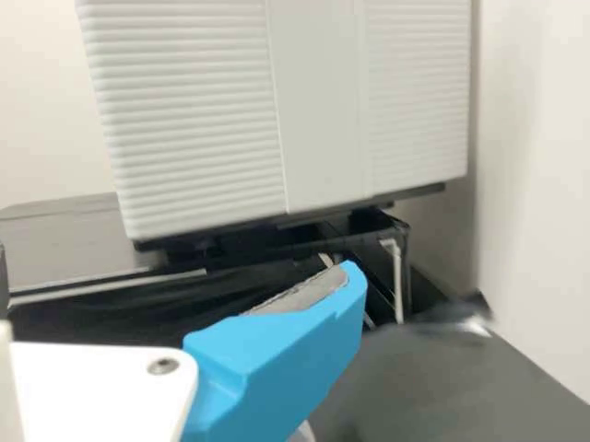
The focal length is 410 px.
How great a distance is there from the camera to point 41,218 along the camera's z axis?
2.238 feet

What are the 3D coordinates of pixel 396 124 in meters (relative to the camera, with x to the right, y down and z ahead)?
(0.093, -0.087, 0.377)

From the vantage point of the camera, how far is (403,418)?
0.546 ft

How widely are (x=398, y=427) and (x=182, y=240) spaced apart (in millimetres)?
230

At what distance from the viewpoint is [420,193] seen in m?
0.443

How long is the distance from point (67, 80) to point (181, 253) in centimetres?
69.7

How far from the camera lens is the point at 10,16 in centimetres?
84.0

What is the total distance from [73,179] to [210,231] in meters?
0.743

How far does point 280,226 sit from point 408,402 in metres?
0.231

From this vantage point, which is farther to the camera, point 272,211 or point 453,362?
point 272,211

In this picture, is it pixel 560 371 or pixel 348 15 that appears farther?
pixel 560 371

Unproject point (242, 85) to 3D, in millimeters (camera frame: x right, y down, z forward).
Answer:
(-39, -101, 311)

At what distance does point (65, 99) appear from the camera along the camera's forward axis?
35.38 inches

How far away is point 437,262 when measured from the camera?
0.545 m

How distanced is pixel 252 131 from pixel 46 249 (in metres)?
0.321

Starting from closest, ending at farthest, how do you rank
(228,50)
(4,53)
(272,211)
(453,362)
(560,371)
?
(453,362) < (228,50) < (272,211) < (560,371) < (4,53)

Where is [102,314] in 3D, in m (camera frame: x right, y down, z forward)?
(-0.316, 0.156, 0.688)

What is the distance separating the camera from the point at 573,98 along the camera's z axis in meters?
0.318

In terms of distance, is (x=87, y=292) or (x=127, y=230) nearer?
(x=127, y=230)

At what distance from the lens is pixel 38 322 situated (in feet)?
2.223

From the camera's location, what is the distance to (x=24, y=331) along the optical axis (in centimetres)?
65.4

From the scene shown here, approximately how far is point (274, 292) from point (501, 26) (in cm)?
48.7

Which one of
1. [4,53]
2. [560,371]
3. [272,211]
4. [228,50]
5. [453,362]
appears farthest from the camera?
[4,53]
